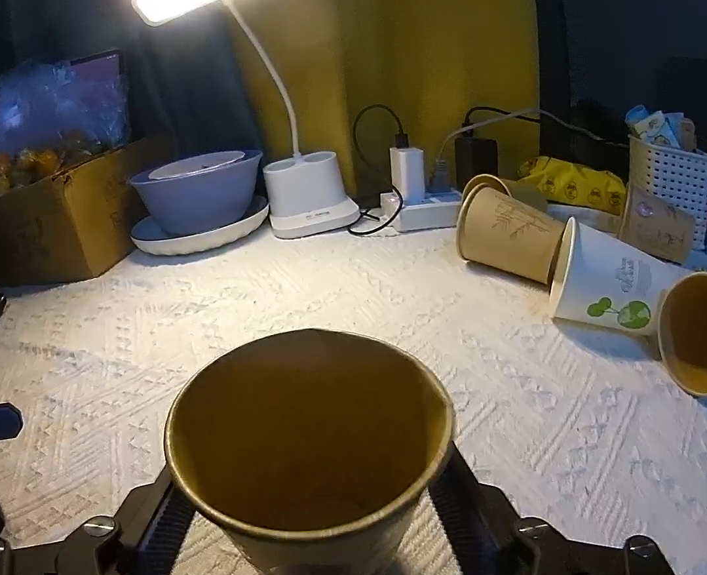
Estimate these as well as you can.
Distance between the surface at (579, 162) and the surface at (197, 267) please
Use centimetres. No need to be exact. 51 centimetres
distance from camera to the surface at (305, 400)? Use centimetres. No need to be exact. 12 centimetres
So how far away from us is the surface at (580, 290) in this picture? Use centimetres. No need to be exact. 23 centimetres
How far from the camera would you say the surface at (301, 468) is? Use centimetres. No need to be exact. 13 centimetres
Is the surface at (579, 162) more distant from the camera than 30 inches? no
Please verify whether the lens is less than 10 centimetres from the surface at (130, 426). no
